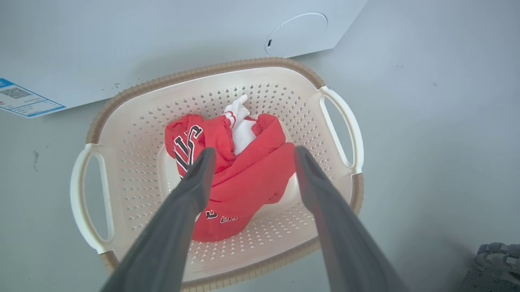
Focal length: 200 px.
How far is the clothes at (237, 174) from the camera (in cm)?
29.9
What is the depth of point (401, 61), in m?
0.47
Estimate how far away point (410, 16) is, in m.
0.51
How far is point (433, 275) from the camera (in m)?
0.36
